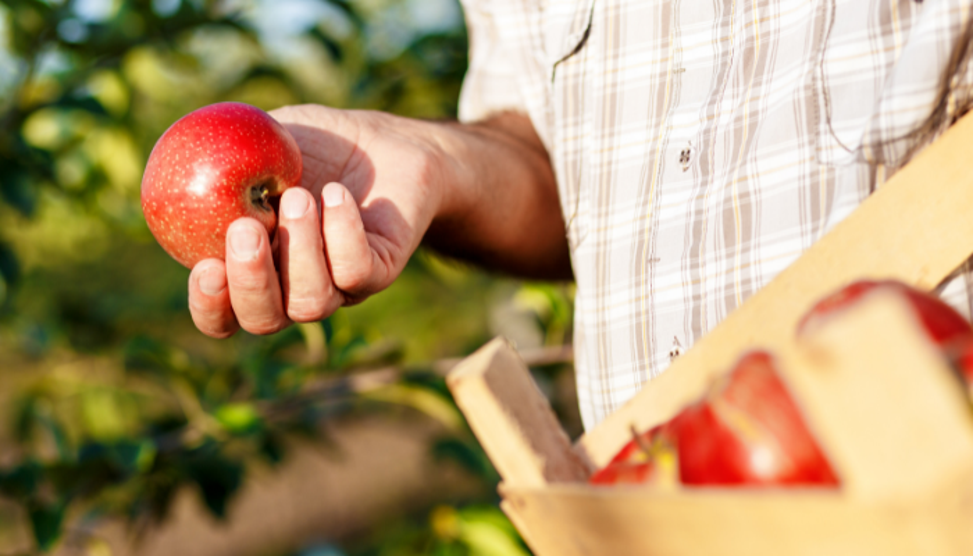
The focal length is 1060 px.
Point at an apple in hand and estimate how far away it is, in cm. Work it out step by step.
Location: (216, 178)
Edge pixels: (154, 235), (275, 121)
Apparent size = √((275 - 154)² + (235 - 121)²) = 166 px
Actual size ≈ 7.0 cm
Distance = focal length · actual size / apparent size = 1060 · 7.0 / 166 = 44.7 cm
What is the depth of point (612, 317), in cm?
41.5
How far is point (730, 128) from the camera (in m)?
0.386
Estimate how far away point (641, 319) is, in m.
0.404
